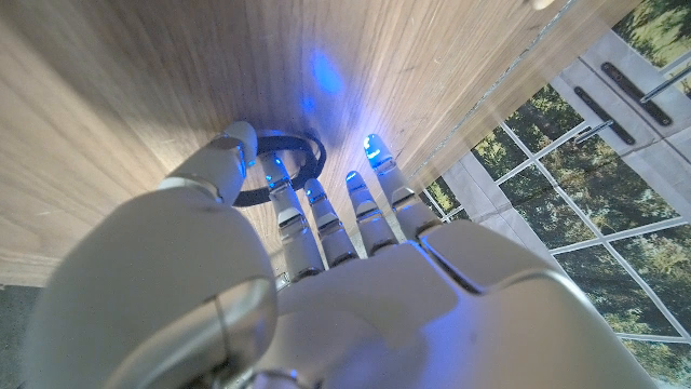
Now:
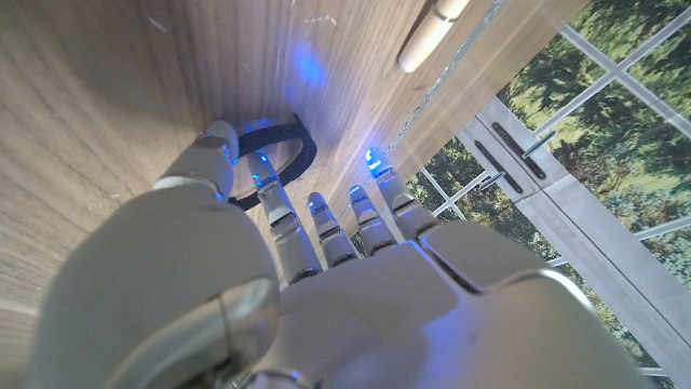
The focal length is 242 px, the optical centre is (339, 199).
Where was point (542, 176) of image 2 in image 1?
[667, 123]
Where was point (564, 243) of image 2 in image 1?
[686, 201]
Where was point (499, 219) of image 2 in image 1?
[597, 176]
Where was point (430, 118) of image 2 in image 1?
[530, 63]
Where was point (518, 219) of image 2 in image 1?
[624, 175]
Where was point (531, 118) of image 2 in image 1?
[661, 52]
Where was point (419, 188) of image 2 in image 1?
[496, 145]
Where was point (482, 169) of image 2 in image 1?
[580, 119]
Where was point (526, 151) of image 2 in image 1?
[647, 94]
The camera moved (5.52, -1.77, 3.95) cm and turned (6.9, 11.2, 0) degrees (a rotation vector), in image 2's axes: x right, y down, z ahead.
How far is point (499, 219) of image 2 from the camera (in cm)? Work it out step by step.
Same point in image 1: (597, 176)
Lens distortion: small
Corrected for the turn = (597, 176) rotated by (-6.9, -11.2, 0) degrees = (512, 207)
Parallax in x = 512 - 499 = 13 px
Pixels from centre = 512 - 339 = 173 px
Depth = (focal length · move right - pixels from centre · move ahead) / parallax = (242 · 5.52 - 173 · 3.95) / 13 = (1335.84 - 683.35) / 13 = 652.49 / 13 = 50.2 cm
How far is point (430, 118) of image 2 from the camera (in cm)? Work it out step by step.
Same point in image 1: (530, 63)
Lens distortion: small, but non-square pixels can throw off triangulation
Depth ≈ 32.7 cm
